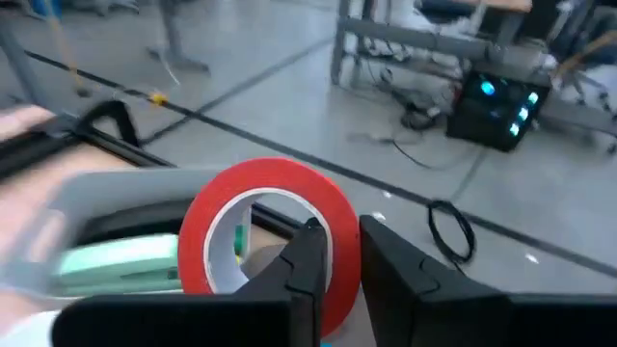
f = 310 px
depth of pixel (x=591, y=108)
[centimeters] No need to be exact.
246 cm from the camera.
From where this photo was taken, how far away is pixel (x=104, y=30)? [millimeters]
Its depth is about 3462 mm.
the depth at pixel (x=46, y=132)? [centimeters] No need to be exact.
49 cm.
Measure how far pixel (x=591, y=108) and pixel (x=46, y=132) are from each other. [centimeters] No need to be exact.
approx 334 cm
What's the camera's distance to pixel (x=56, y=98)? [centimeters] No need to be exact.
That's 227 cm.
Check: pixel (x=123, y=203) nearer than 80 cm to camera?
Yes.
